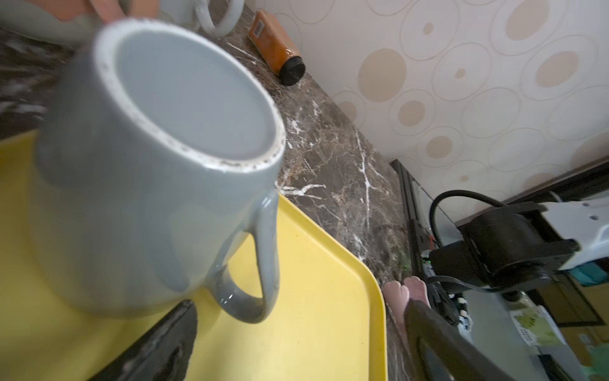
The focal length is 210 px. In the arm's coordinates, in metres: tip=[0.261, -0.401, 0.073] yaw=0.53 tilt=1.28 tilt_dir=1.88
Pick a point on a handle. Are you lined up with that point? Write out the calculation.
Handle: pixel (235, 298)
Going straight down, the gripper lands at: (241, 337)
Error right in the image ≈ -0.017 m
Error up in the image ≈ 0.012 m
Image right, in the arm's axes = (cos(yaw), sin(yaw)) = (cos(0.53), sin(0.53)) = (0.863, 0.506)
Image up, in the arm's axes = (-sin(yaw), cos(yaw)) = (-0.506, 0.863)
Move = error right × image right + error up × image up = -0.017 × (0.863, 0.506) + 0.012 × (-0.506, 0.863) = (-0.021, 0.002) m
New position = tip + move = (0.261, -0.401) + (-0.021, 0.002) = (0.240, -0.399) m
Distance to move = √((-0.021)² + 0.002²) = 0.021 m
Lined up (within 0.02 m)? 0.021 ≥ 0.02, so no
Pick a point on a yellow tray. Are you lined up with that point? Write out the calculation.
Yellow tray: pixel (320, 337)
Going straight down, the gripper lands at: (241, 337)
Error right in the image ≈ 0.065 m
Error up in the image ≈ 0.006 m
Image right, in the arm's axes = (cos(yaw), sin(yaw)) = (cos(0.53), sin(0.53)) = (0.863, 0.506)
Image up, in the arm's axes = (-sin(yaw), cos(yaw)) = (-0.506, 0.863)
Move = error right × image right + error up × image up = 0.065 × (0.863, 0.506) + 0.006 × (-0.506, 0.863) = (0.053, 0.038) m
New position = tip + move = (0.261, -0.401) + (0.053, 0.038) = (0.314, -0.363) m
Distance to move = √(0.053² + 0.038²) = 0.065 m
Lined up (within 0.02 m)? 0.065 ≥ 0.02, so no
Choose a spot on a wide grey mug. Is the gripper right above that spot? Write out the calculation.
Wide grey mug: pixel (161, 142)
Going straight down, the gripper lands at: (241, 337)
Error right in the image ≈ -0.069 m
Error up in the image ≈ 0.014 m
Image right, in the arm's axes = (cos(yaw), sin(yaw)) = (cos(0.53), sin(0.53)) = (0.863, 0.506)
Image up, in the arm's axes = (-sin(yaw), cos(yaw)) = (-0.506, 0.863)
Move = error right × image right + error up × image up = -0.069 × (0.863, 0.506) + 0.014 × (-0.506, 0.863) = (-0.067, -0.023) m
New position = tip + move = (0.261, -0.401) + (-0.067, -0.023) = (0.194, -0.424) m
Distance to move = √((-0.067)² + (-0.023)²) = 0.071 m
Lined up (within 0.02 m)? 0.071 ≥ 0.02, so no
